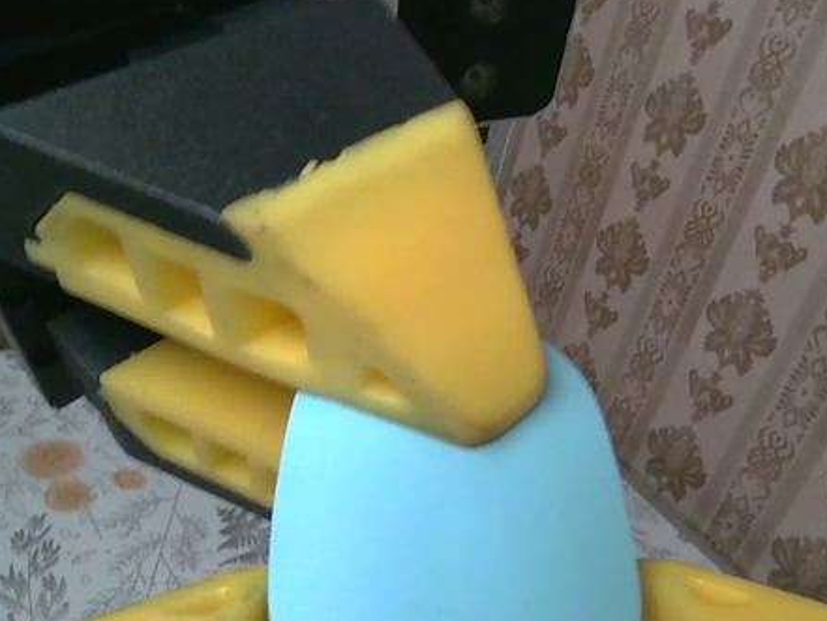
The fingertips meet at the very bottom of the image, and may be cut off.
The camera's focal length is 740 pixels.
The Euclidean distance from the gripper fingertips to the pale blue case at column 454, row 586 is 20 mm.
